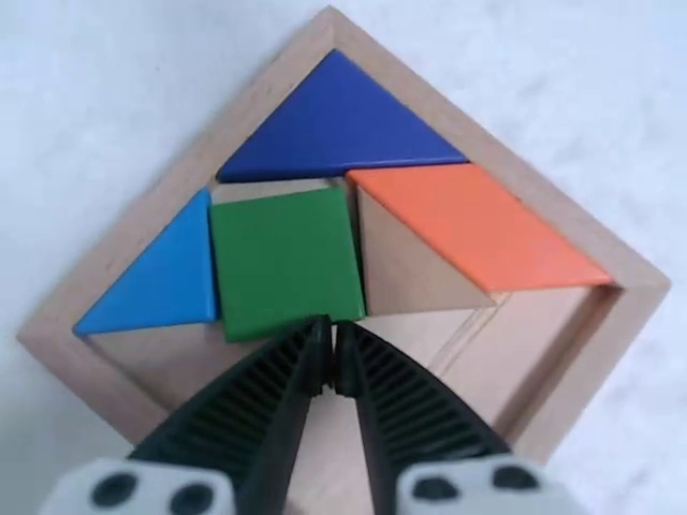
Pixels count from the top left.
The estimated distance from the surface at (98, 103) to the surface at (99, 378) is 3 inches.
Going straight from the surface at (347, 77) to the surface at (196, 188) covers 2 inches.
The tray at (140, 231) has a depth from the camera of 5 inches.
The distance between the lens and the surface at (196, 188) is 5 inches.
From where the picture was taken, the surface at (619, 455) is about 5 inches away.
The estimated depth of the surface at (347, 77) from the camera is 5 inches.
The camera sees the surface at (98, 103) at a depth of 5 inches.
